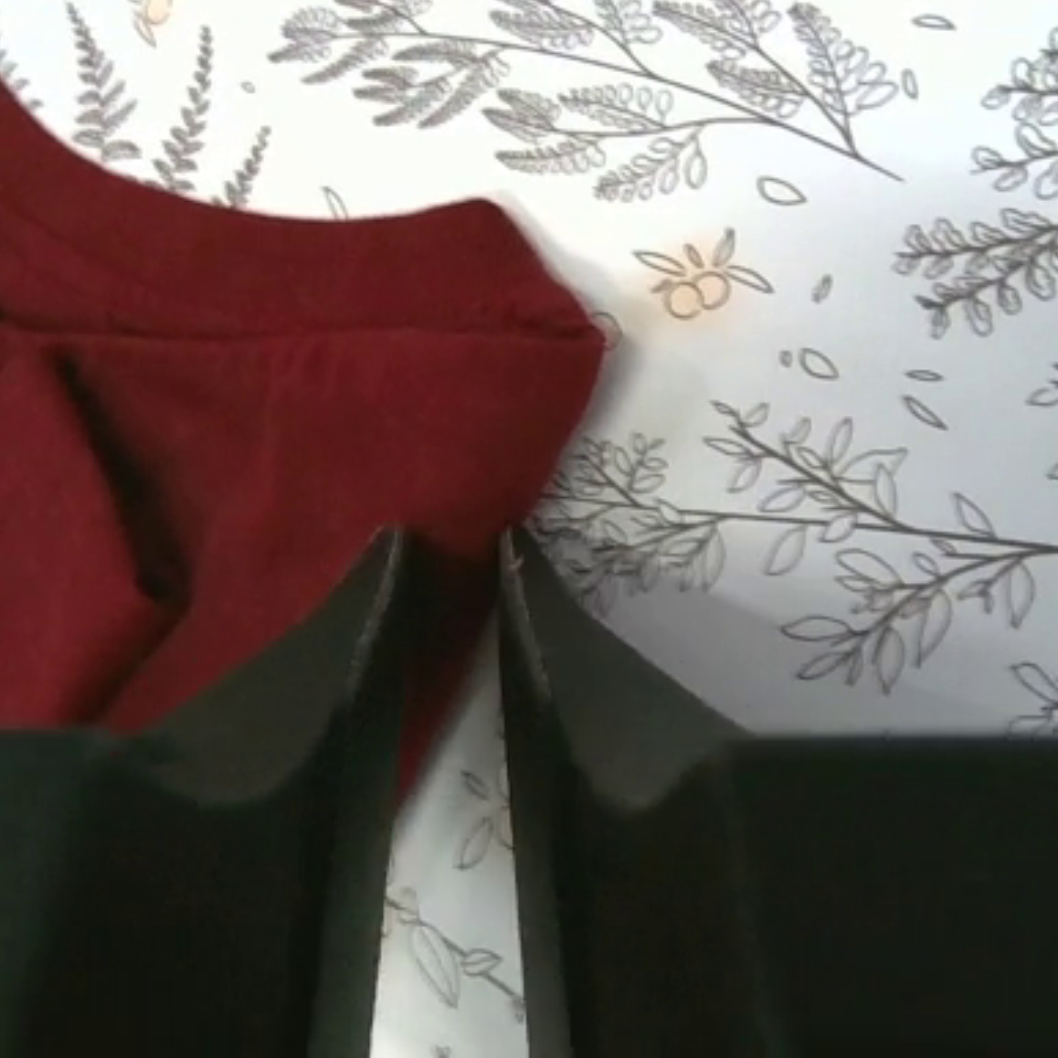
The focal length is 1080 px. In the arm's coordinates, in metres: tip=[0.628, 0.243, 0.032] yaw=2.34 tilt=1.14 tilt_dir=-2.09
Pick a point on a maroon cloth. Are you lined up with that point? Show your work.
Maroon cloth: at (6, 434)
Going straight down, the gripper lands at: (471, 553)
Gap right in the image ≈ -0.094 m
Gap up in the image ≈ 0.024 m
Image right, in the arm's axes = (cos(yaw), sin(yaw)) = (cos(2.34), sin(2.34)) = (-0.696, 0.718)
Image up, in the arm's axes = (-sin(yaw), cos(yaw)) = (-0.718, -0.696)
Move = gap right × image right + gap up × image up = -0.094 × (-0.696, 0.718) + 0.024 × (-0.718, -0.696) = (0.048, -0.084) m
Target = tip + move = (0.628, 0.243) + (0.048, -0.084) = (0.676, 0.159) m
Length of the move = √(0.048² + (-0.084)²) = 0.097 m
Lined up (within 0.02 m)? 0.097 ≥ 0.02, so no
